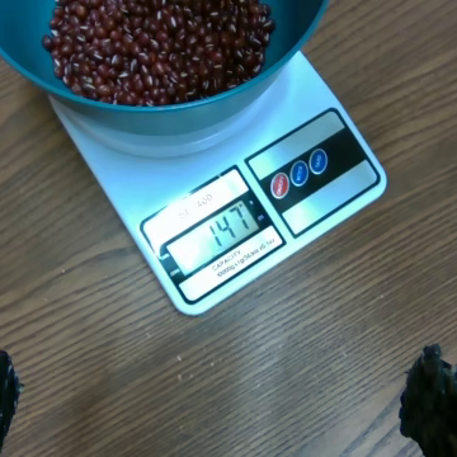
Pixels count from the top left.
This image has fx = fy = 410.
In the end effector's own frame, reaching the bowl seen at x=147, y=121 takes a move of 1.2in left, 1.4in up and 4.5in forward.
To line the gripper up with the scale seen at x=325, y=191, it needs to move 2.5in right.
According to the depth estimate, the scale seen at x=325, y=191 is 9.8in from the camera.
